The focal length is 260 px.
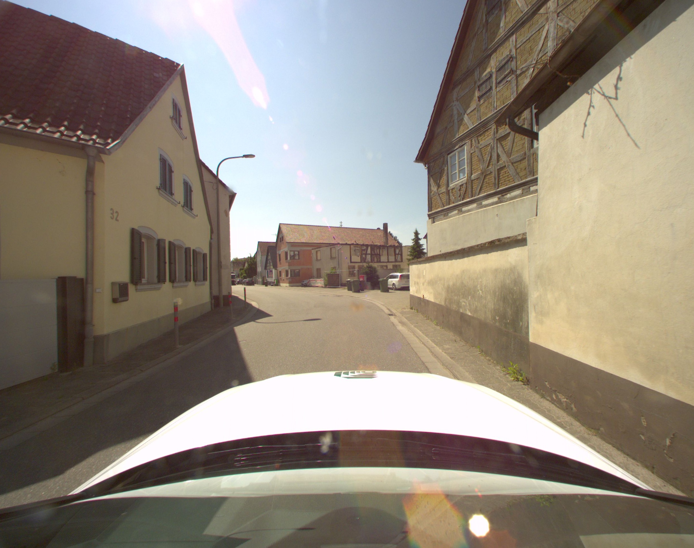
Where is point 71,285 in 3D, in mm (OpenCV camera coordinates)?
(-4821, 216, 4464)

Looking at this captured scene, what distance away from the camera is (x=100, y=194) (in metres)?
4.87

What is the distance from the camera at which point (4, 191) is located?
4.19 m

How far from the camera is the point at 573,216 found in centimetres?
244

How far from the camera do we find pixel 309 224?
4692 centimetres

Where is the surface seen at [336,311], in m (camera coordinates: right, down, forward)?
(-0.63, 1.59, 10.74)

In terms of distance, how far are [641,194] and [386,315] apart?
26.5ft

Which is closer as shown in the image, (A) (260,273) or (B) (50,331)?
(B) (50,331)

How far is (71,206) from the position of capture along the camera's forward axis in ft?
15.3

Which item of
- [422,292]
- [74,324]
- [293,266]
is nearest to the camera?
[74,324]

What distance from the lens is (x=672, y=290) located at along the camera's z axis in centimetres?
168

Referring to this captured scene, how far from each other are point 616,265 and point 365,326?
5.98m

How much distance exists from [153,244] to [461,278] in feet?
25.8

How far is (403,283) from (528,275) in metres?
18.9

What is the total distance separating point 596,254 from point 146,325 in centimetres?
831

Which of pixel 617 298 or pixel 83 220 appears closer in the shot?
pixel 617 298

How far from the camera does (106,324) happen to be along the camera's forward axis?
4.92 metres

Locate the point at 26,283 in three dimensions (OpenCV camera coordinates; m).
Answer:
(-4.85, 0.16, 3.86)

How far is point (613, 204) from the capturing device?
206cm

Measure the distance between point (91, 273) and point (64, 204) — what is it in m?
1.27

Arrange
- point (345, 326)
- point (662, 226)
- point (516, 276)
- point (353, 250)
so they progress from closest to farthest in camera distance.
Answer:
1. point (662, 226)
2. point (516, 276)
3. point (345, 326)
4. point (353, 250)

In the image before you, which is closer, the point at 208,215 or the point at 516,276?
the point at 516,276

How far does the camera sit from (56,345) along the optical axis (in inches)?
166
